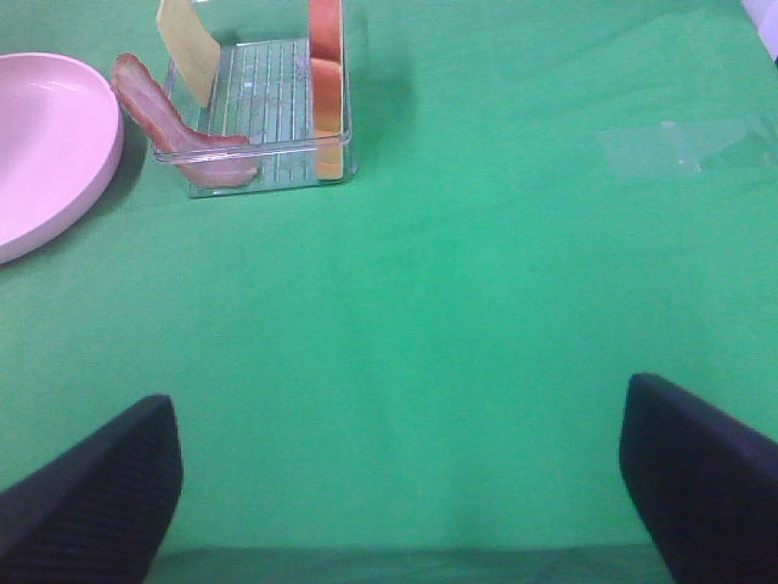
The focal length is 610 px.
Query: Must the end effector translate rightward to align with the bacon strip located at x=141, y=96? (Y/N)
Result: N.
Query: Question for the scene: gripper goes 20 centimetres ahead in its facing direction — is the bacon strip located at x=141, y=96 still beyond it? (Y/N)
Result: Y.
